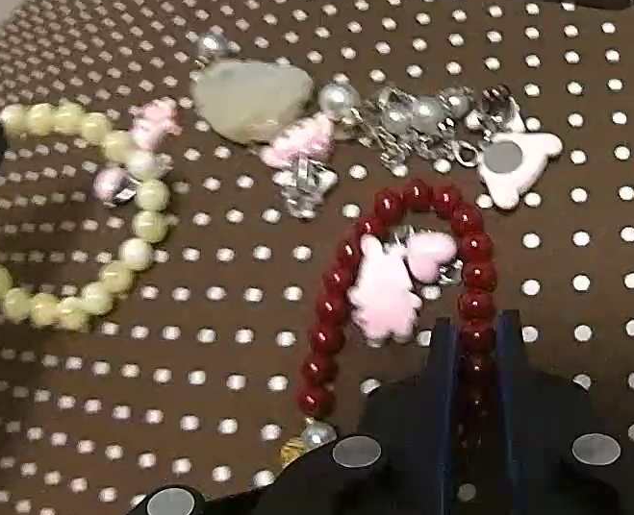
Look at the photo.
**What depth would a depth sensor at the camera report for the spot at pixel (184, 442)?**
Approximately 0.149 meters.

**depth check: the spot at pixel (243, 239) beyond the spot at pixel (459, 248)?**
Yes.

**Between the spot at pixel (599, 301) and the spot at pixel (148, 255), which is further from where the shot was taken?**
The spot at pixel (148, 255).

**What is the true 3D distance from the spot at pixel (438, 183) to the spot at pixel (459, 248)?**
Approximately 0.022 meters.

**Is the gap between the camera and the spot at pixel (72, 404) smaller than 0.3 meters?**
Yes.

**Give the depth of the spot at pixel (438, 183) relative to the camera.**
Approximately 0.153 meters.

